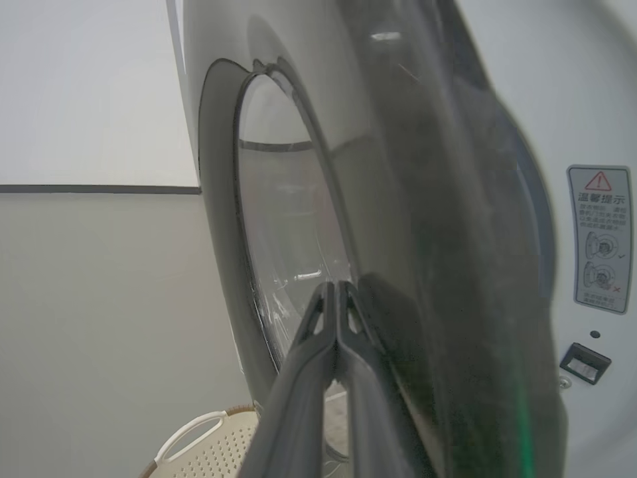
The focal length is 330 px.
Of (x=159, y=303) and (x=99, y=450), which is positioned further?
(x=159, y=303)

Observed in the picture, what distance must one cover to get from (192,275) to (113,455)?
1.708 ft

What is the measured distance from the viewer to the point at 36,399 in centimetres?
64.0

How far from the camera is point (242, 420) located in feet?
1.614

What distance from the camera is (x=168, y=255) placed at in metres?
1.076

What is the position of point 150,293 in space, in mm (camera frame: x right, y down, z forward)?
(-478, 153, 927)

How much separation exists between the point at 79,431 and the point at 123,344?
0.696 feet

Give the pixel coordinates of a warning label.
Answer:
(600, 239)

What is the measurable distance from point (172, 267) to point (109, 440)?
54.2cm

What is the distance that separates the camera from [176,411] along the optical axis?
62.7cm

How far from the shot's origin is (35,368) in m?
0.702

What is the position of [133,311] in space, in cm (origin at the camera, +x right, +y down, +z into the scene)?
(-48.9, 19.1, 86.0)

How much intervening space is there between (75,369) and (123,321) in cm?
15.0

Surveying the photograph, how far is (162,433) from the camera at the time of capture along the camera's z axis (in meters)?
0.591

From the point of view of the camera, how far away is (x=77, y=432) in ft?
1.923

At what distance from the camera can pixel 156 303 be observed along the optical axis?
2.914ft

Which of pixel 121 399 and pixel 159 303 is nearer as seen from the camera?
pixel 121 399
